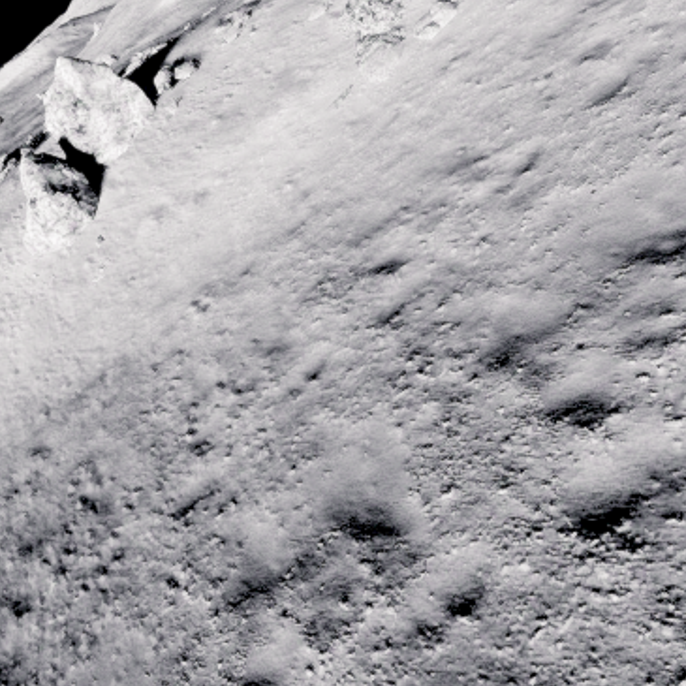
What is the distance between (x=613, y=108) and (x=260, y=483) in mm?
6832

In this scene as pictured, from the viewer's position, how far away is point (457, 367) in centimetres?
736

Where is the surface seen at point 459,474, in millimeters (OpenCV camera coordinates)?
(1115, 1294, 6447)

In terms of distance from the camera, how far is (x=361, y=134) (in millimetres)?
12557

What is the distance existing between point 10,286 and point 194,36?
1121 cm

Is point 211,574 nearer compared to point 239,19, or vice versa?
point 211,574

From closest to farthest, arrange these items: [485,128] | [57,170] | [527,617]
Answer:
[527,617] → [485,128] → [57,170]

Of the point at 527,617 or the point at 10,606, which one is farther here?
the point at 10,606

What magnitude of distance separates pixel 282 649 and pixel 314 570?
833 mm

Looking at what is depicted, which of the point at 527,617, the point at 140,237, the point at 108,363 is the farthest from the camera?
the point at 140,237

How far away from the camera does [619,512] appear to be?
5.32 metres

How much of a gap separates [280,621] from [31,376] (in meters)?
11.8

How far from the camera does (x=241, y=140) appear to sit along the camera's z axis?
50.8ft

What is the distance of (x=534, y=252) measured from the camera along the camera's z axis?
7716mm

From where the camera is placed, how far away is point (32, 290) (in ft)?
57.8

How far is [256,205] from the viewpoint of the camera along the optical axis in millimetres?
13717

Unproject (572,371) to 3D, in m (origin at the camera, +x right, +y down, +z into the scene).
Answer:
(2.19, 0.24, 6.37)

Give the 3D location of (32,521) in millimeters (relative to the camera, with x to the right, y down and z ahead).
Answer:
(-6074, 3459, 11259)

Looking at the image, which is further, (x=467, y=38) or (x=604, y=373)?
(x=467, y=38)

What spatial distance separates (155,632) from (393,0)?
13.8 m

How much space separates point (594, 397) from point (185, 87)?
17.1 metres

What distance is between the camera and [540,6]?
10.7m

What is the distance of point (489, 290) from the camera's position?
783cm
